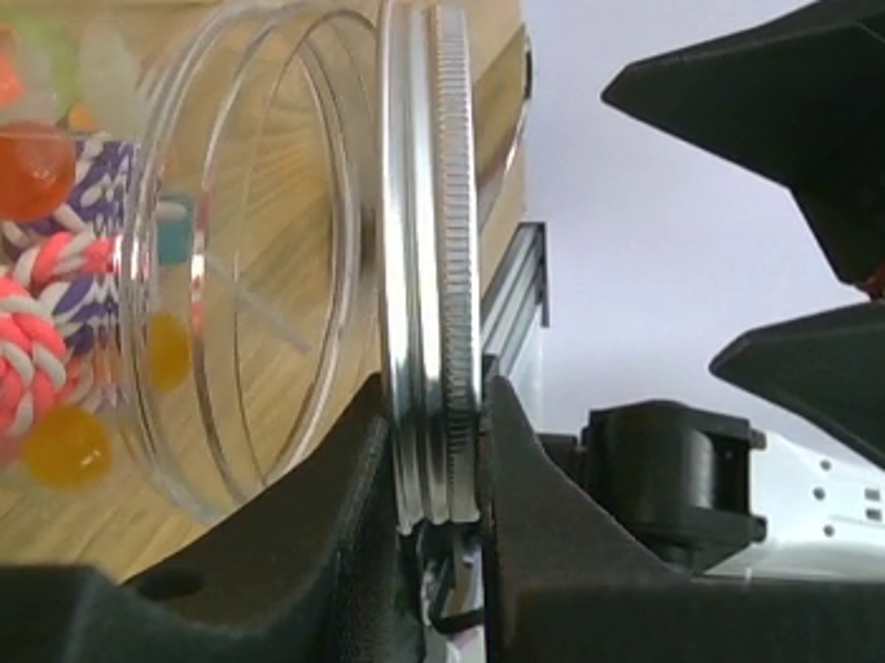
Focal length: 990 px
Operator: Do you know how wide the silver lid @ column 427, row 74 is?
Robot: 0.011 m.
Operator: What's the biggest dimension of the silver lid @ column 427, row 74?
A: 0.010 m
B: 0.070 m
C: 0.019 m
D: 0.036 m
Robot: B: 0.070 m
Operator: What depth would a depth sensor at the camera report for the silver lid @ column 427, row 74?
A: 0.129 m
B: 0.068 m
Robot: A: 0.129 m
